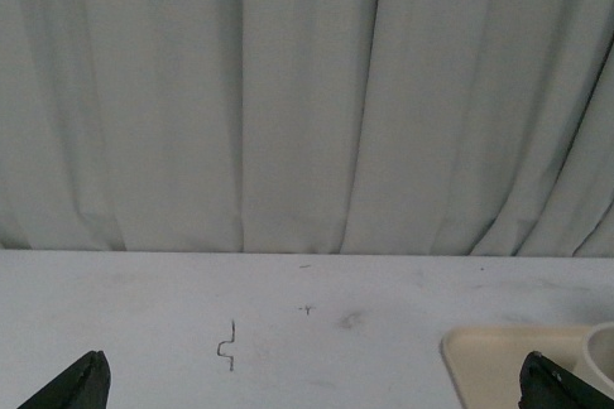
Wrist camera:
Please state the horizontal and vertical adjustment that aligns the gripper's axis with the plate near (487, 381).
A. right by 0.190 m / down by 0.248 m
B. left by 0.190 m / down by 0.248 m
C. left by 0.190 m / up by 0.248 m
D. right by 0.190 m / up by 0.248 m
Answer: A.
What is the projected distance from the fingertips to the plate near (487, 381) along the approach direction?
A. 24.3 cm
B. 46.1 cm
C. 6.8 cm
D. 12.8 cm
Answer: A.
